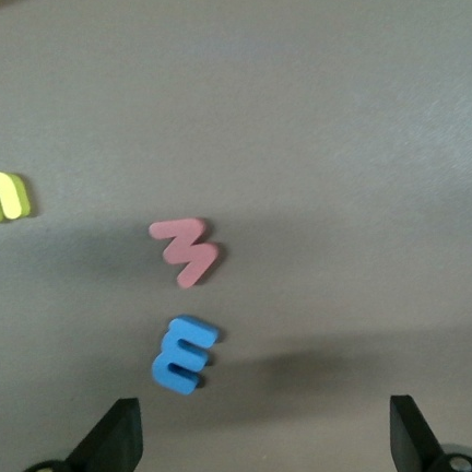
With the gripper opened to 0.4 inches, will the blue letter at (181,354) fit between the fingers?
no
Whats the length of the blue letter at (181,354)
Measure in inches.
1.5 inches
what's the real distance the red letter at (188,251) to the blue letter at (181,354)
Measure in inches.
2.1 inches
